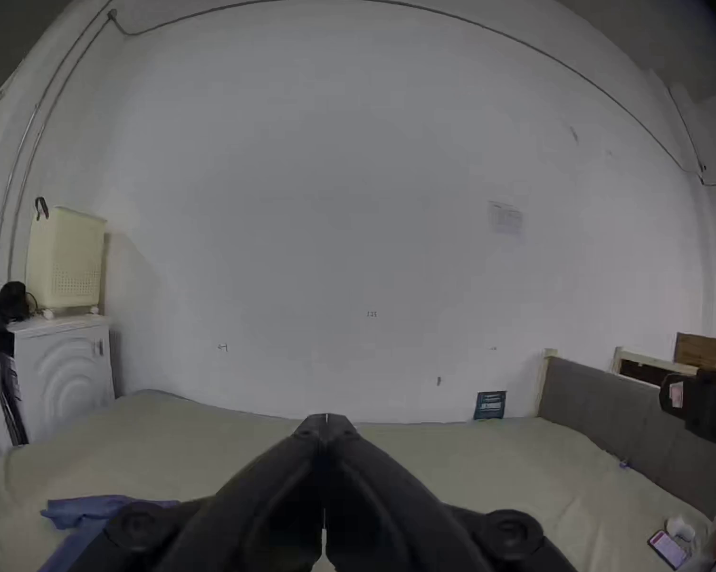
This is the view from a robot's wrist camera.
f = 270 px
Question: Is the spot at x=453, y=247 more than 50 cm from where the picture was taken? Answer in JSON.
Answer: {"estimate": true}

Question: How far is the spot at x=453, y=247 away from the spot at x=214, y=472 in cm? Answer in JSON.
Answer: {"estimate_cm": 123.6}

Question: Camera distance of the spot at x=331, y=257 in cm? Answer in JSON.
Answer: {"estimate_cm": 112.1}

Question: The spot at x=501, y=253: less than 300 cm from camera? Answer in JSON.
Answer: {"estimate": true}

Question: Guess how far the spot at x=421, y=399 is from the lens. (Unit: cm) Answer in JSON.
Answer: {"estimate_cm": 112.6}

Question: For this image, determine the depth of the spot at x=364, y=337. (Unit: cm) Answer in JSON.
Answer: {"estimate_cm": 111.9}

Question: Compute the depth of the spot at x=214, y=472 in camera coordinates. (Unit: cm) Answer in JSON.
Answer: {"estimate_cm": 54.4}

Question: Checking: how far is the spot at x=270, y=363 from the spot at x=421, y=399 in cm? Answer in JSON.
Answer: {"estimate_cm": 69.3}

